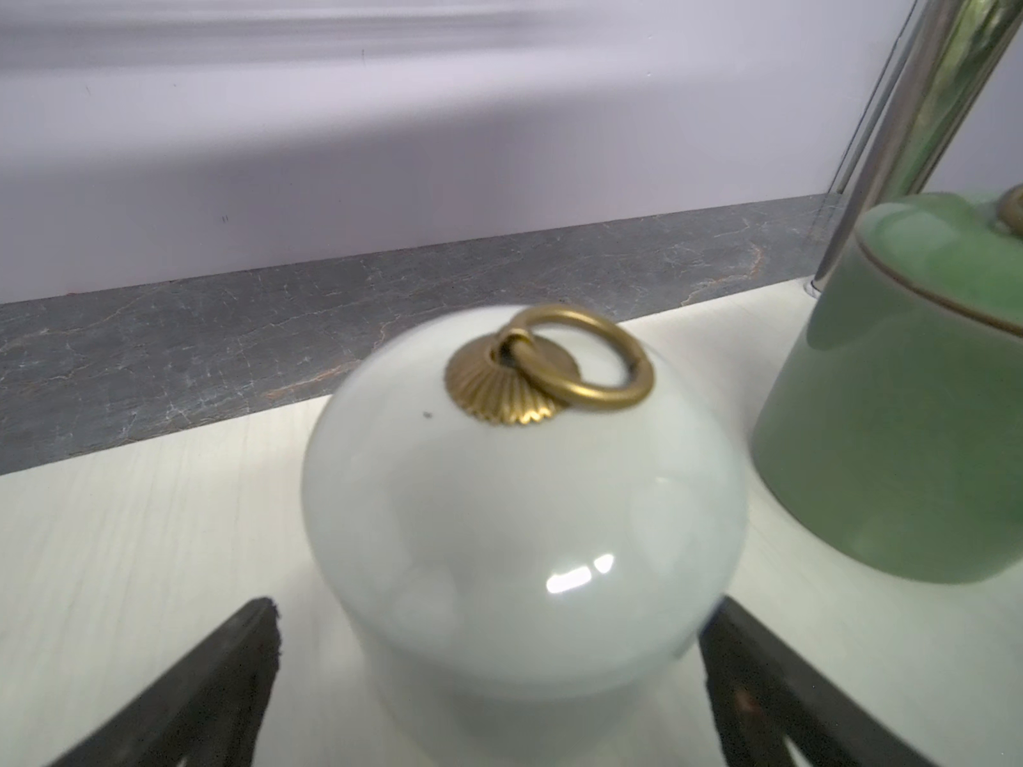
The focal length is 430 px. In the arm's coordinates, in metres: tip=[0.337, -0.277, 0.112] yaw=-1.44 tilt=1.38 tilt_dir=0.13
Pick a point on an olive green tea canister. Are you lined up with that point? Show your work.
Olive green tea canister: pixel (919, 440)
Going straight down, the gripper lands at: (480, 683)
Error right in the picture ~ 0.111 m
Error up in the picture ~ 0.031 m
Picture right, in the arm's axes = (cos(yaw), sin(yaw)) = (cos(-1.44), sin(-1.44)) = (0.130, -0.991)
Picture up, in the arm's axes = (-sin(yaw), cos(yaw)) = (0.991, 0.130)
Move = error right * picture right + error up * picture up = 0.111 * (0.130, -0.991) + 0.031 * (0.991, 0.130) = (0.045, -0.106) m
Goal = tip + move = (0.337, -0.277) + (0.045, -0.106) = (0.382, -0.383) m
Length of the move = sqrt(0.045**2 + (-0.106)**2) = 0.115 m
Lined up (within 0.02 m)? 0.115 >= 0.02, so no
